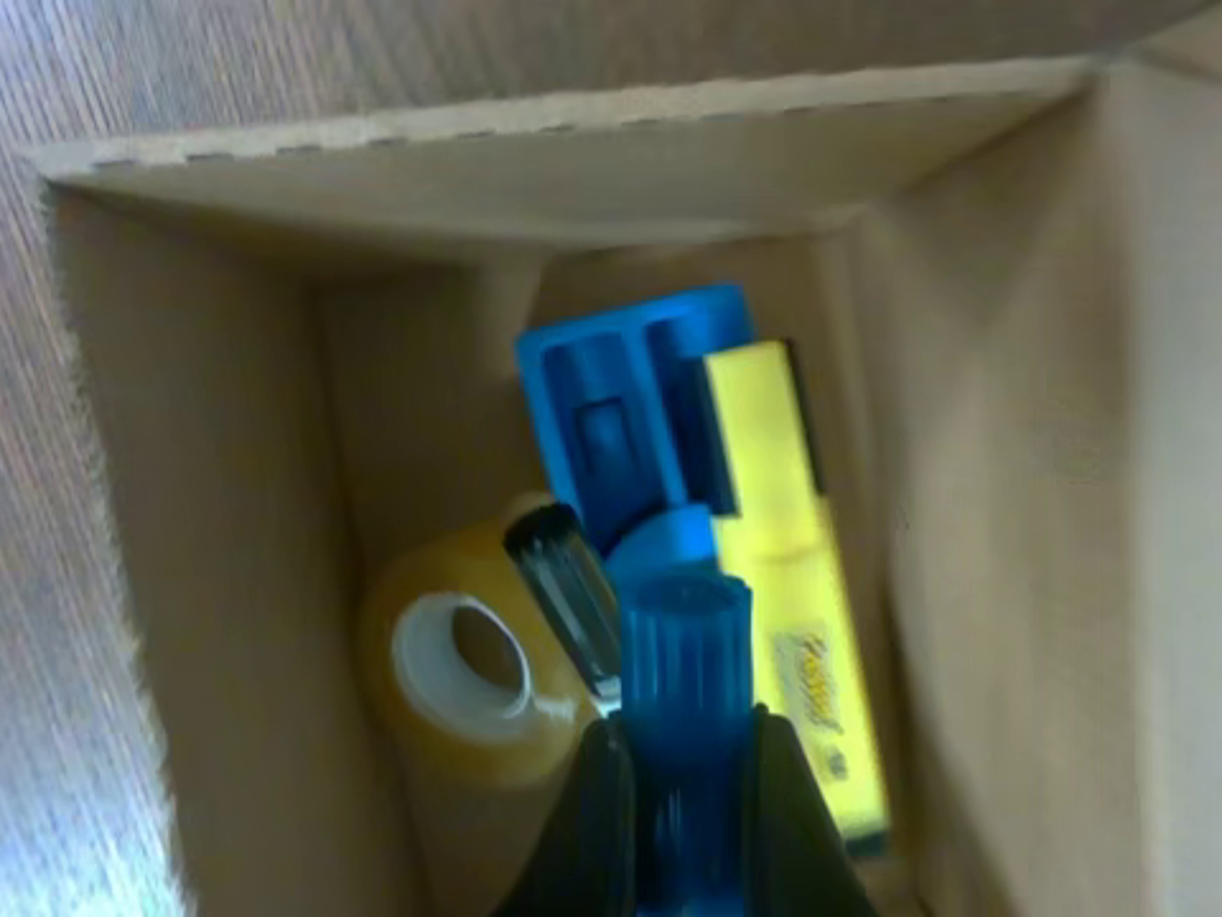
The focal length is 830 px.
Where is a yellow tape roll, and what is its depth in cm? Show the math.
Location: (490, 729)
Opposite edges: (409, 554), (522, 783)
Size in the image = sqrt((522 - 409)^2 + (783 - 554)^2) = 255 px
True size: about 5.8 cm
Distance from the camera = focal length * true size / size in the image = 830 * 5.8 / 255 = 18.9 cm
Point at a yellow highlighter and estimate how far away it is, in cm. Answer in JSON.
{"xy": [780, 546], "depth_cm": 17.6}
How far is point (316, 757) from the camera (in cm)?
16.0
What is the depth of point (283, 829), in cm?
14.0
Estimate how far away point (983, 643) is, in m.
0.18
